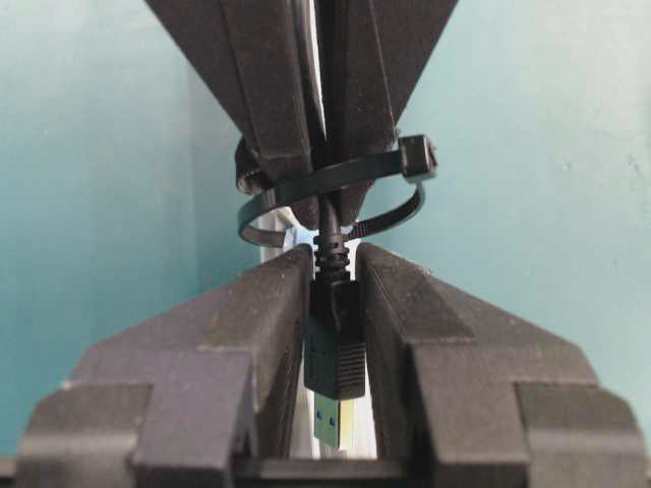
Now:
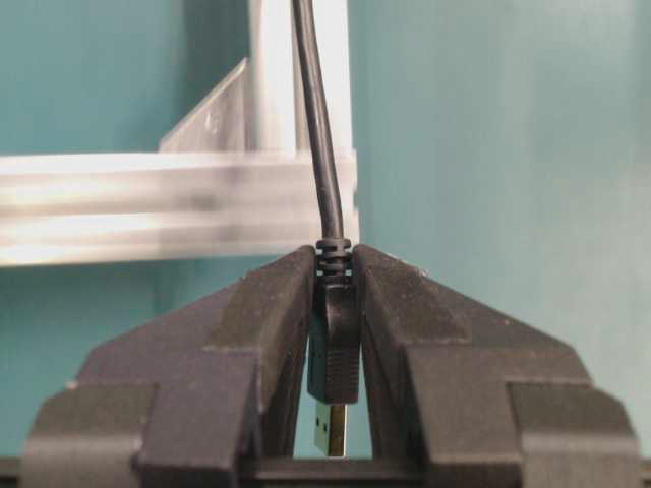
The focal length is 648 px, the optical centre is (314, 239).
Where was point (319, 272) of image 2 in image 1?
moved
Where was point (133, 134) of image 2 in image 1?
out of view
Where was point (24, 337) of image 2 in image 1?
out of view
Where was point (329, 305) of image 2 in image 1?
moved
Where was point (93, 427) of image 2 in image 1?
on the gripper
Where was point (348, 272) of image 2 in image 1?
moved
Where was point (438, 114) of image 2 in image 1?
out of view
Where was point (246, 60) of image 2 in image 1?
out of view
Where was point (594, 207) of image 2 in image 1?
out of view
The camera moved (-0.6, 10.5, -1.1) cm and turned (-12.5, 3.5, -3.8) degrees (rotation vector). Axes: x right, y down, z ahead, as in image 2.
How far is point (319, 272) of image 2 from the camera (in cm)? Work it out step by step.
Match in image 1: it moved, so can't triangulate
Estimated depth ~ 15.8 cm
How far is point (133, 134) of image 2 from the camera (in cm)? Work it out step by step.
Match in image 1: out of view, so can't triangulate
Estimated depth ~ 22.0 cm
